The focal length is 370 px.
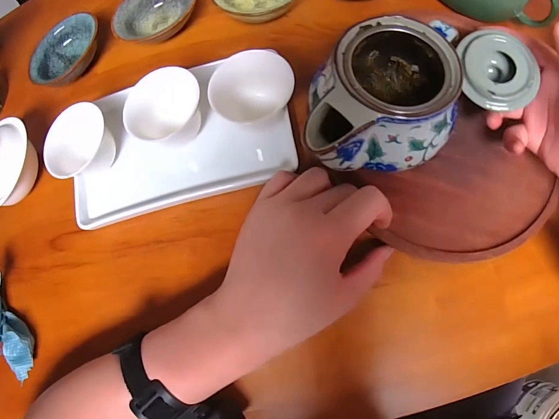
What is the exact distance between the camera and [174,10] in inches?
13.51

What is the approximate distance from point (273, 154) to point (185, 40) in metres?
0.171

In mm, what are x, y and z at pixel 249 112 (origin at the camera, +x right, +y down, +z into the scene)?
(-26, -76, 286)

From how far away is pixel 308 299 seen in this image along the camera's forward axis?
0.222 metres

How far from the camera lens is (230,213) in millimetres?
310

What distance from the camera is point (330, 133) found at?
222mm

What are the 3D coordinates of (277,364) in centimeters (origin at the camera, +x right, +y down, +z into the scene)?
(-0.6, 12.1, 27.5)

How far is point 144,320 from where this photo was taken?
0.295 m

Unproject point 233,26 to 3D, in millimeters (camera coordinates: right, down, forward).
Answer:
(-57, -189, 351)

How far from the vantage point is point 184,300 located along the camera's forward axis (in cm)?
29.3

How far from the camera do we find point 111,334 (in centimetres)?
29.0

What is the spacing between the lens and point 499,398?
42.4cm

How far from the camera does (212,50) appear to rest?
345 millimetres

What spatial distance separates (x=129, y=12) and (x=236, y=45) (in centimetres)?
12.7
